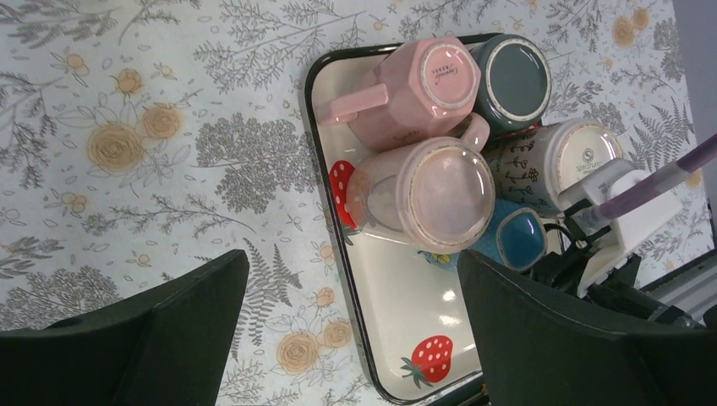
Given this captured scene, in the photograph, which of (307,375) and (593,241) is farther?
(307,375)

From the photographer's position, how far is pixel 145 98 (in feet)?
0.980

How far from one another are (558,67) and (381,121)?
0.949 ft

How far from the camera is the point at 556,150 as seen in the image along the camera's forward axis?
0.290 meters

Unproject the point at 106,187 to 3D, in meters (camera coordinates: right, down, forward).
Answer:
(-0.205, -0.016, 0.290)

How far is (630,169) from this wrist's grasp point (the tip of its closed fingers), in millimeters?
173

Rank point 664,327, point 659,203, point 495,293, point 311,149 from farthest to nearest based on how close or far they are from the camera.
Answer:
point 311,149 → point 659,203 → point 495,293 → point 664,327

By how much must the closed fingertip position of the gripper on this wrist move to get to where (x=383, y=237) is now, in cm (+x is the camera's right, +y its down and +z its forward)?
(2.4, 0.9, 19.0)

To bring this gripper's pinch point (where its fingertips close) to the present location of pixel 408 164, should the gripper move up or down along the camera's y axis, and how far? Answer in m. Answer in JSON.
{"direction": "up", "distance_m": 0.048}

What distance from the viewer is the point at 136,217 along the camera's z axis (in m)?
0.298

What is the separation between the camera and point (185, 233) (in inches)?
12.20

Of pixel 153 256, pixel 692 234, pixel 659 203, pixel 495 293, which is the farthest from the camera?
pixel 692 234

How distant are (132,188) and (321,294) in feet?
0.618

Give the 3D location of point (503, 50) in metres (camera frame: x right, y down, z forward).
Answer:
(0.122, -0.133, 0.308)

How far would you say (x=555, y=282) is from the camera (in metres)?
0.237

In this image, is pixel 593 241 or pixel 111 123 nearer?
pixel 593 241

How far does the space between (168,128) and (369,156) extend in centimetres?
18.0

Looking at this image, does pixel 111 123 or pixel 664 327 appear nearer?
pixel 664 327

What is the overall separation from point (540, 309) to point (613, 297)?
7.86 inches

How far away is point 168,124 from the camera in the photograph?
305mm

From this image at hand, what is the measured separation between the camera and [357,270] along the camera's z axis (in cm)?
35.6

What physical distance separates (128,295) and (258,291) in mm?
104

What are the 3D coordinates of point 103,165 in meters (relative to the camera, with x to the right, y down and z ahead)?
(-0.206, -0.033, 0.289)

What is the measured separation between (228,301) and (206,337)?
0.020m

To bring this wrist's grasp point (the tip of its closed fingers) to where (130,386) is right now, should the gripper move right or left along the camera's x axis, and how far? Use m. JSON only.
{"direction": "left", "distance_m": 0.044}

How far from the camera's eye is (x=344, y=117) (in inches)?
11.82

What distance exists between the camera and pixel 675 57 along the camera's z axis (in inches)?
20.35
